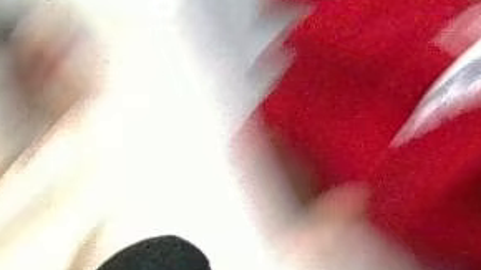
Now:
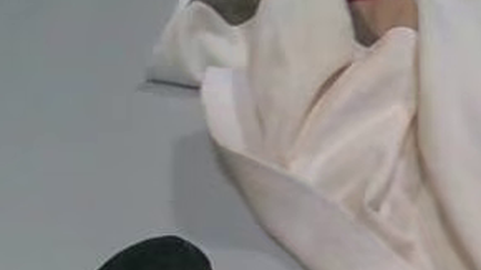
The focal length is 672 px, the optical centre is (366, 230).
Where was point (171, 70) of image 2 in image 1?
out of view
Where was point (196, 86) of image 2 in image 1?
out of view
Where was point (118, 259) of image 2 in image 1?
on the gripper
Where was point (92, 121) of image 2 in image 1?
out of view
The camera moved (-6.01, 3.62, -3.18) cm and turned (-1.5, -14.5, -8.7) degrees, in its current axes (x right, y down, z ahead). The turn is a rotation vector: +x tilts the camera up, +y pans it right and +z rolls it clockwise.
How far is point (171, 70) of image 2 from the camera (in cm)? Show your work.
Same point in image 1: out of view, so can't triangulate
Estimated depth ≈ 35.8 cm
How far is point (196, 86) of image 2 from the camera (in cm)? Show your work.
Same point in image 1: out of view, so can't triangulate
Estimated depth ≈ 35.5 cm
